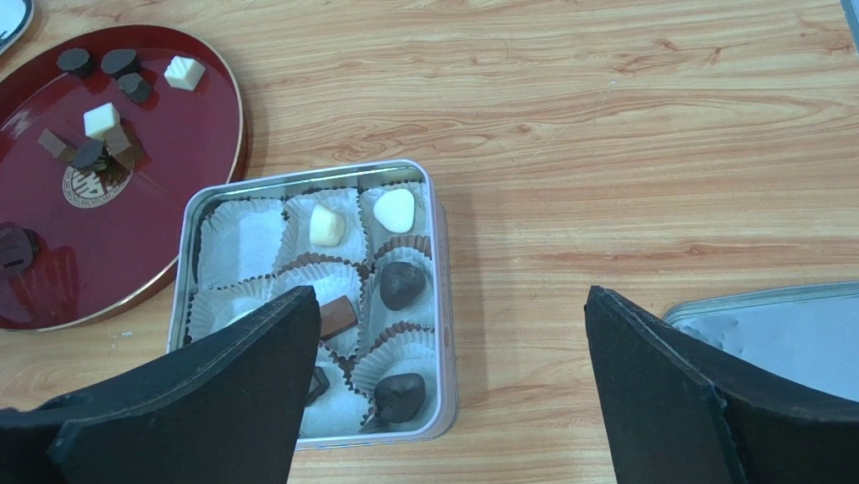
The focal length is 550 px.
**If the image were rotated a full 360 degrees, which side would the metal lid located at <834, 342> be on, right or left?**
Right

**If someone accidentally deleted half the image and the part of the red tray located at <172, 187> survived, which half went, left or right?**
Right

